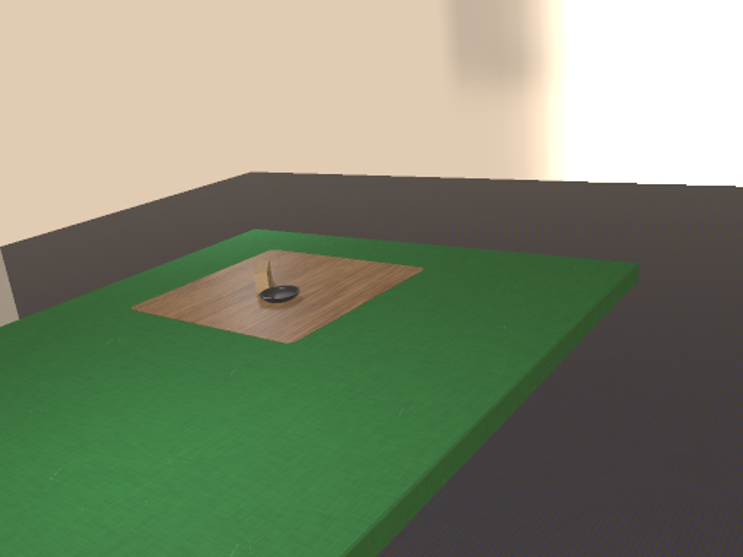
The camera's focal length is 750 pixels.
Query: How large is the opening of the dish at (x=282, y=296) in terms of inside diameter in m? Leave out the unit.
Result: 0.053
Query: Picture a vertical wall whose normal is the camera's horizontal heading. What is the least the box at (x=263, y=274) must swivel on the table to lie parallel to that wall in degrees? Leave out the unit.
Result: 85
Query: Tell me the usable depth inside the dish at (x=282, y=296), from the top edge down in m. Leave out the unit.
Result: 0.007
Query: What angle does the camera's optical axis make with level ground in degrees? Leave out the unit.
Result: 18
